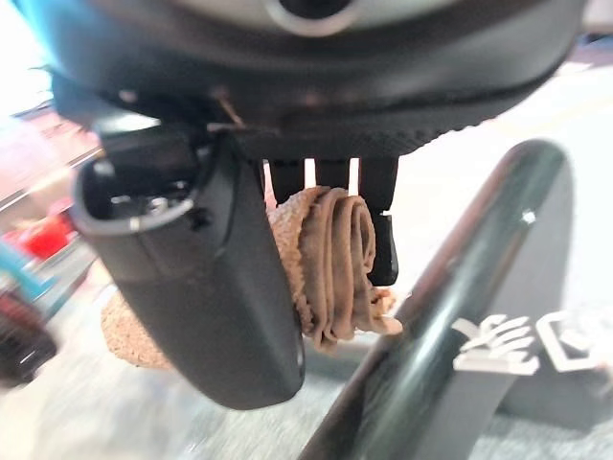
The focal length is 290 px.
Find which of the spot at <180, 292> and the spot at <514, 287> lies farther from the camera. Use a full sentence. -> Of the spot at <180, 292> and the spot at <514, 287>, the one sitting further away is the spot at <514, 287>.
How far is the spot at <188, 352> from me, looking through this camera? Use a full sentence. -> Measured from the camera, the spot at <188, 352> is 73 mm away.
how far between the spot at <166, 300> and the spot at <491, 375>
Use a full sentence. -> Going straight from the spot at <166, 300> to the spot at <491, 375> covers 149 mm.
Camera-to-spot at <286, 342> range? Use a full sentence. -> Seen from the camera, the spot at <286, 342> lies at a depth of 83 mm.
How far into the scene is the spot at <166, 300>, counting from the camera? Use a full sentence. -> Seen from the camera, the spot at <166, 300> lies at a depth of 62 mm.
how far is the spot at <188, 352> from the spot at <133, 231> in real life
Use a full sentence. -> The actual distance between the spot at <133, 231> and the spot at <188, 352> is close to 37 mm.
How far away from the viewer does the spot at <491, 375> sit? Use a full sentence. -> The camera is separated from the spot at <491, 375> by 137 mm.
